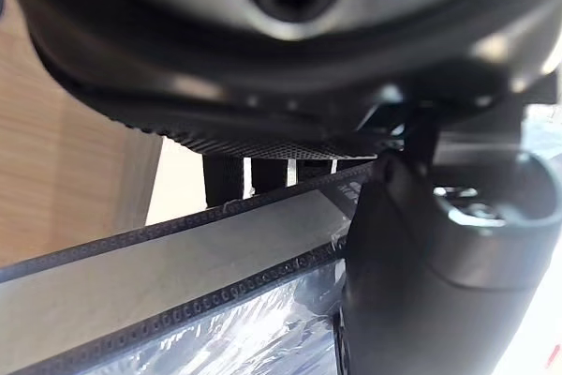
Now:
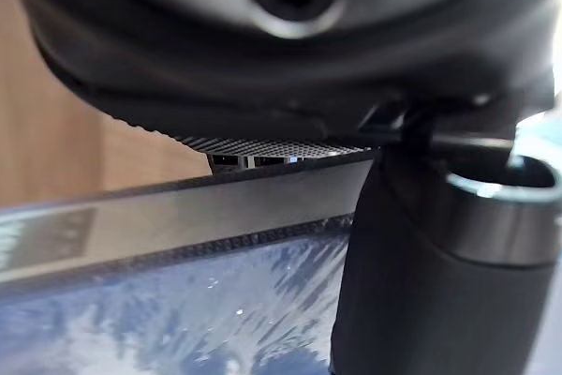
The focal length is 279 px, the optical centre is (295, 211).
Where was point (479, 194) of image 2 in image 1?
moved
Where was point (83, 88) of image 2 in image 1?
on the gripper
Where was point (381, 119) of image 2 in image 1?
on the gripper
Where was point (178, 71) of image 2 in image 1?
on the gripper
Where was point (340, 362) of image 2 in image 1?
on the gripper
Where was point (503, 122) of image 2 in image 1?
on the gripper
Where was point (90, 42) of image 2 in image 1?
on the gripper
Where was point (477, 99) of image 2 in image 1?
on the gripper
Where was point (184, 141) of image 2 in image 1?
on the gripper
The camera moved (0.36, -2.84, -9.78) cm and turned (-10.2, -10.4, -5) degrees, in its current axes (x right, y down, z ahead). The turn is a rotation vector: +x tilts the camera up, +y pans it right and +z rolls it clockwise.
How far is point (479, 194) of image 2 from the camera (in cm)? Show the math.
In image 1: it moved, so can't triangulate
Depth by eye ≈ 4.2 cm
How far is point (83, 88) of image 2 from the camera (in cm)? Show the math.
In image 1: it moves with the camera, so can't triangulate
Depth by eye ≈ 5.2 cm
